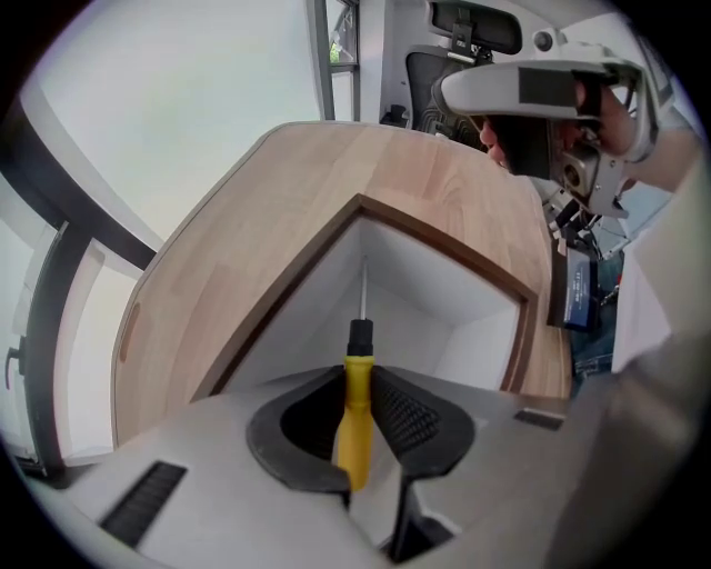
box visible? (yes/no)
yes
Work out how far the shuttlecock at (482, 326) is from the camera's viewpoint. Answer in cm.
I can't answer that: there isn't a shuttlecock in the photo.
